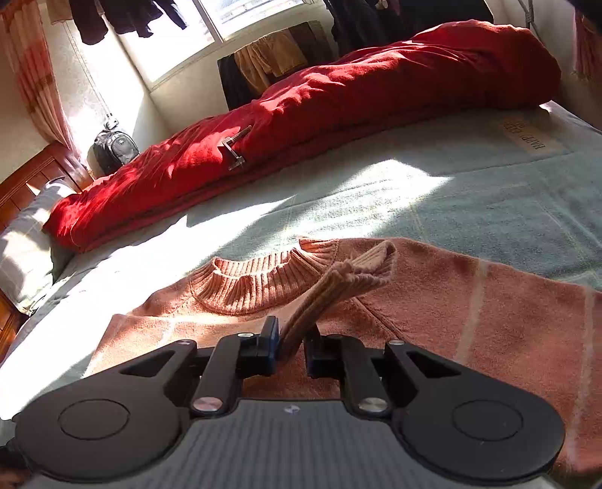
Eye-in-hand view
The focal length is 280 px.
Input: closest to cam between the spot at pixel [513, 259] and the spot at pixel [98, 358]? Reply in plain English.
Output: The spot at pixel [513, 259] is closer.
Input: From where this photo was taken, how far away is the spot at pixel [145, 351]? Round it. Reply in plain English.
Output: Its depth is about 0.29 m.
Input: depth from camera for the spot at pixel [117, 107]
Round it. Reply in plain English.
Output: Looks like 1.67 m.
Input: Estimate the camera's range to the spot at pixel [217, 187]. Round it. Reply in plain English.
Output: It's about 0.59 m away.
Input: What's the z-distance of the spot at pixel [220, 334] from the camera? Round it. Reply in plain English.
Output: It's 0.26 m away.
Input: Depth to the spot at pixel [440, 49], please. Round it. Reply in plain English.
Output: The depth is 0.38 m.
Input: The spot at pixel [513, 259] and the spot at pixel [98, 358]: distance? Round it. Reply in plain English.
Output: ~0.51 m
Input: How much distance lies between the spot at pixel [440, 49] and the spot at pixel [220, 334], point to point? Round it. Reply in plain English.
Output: Best guess: 0.62 m.
